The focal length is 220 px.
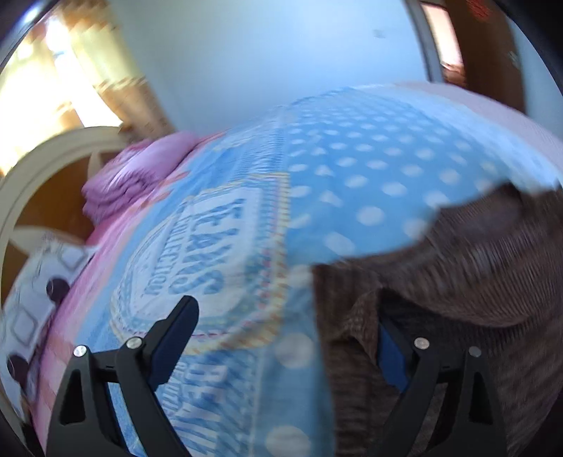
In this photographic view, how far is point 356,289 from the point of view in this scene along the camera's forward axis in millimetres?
150

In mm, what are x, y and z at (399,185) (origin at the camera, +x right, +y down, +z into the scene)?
(161, -70, 239)

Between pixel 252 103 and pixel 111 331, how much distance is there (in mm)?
2059

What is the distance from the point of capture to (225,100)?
1704 millimetres

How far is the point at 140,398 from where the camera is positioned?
39 mm

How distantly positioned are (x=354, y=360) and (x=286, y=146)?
446mm

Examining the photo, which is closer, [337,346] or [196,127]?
[337,346]

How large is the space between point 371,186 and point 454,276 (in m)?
0.17

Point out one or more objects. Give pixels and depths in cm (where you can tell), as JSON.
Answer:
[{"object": "bedspread", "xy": [352, 169], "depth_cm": 30.1}, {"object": "cream headboard", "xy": [42, 165]}, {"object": "patterned pillow", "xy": [32, 299]}, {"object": "garment", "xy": [475, 281]}]

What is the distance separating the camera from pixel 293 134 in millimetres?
501

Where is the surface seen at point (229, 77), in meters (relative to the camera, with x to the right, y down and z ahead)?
(-0.424, -1.506, 1.546)

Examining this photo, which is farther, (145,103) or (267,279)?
(145,103)

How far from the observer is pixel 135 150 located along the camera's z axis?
0.89 metres

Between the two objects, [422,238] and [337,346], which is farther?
[422,238]

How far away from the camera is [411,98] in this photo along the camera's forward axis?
1.638 feet

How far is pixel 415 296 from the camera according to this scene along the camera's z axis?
0.13m

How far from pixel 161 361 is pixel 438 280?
188 mm

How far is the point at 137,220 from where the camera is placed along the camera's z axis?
0.48 m
